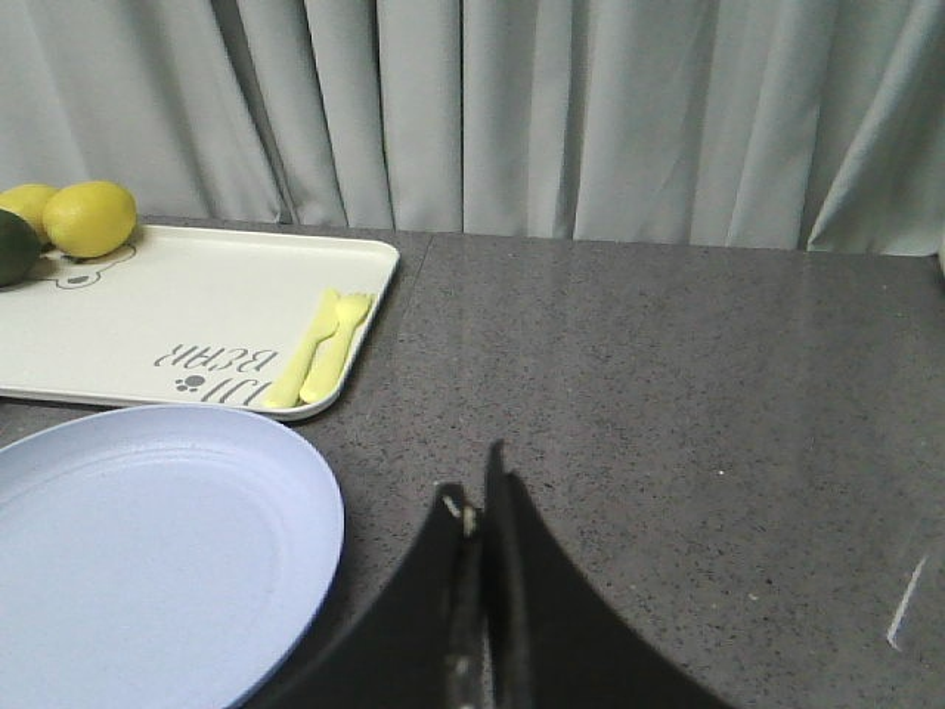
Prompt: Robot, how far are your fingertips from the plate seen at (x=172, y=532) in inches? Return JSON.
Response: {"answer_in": 13.2}

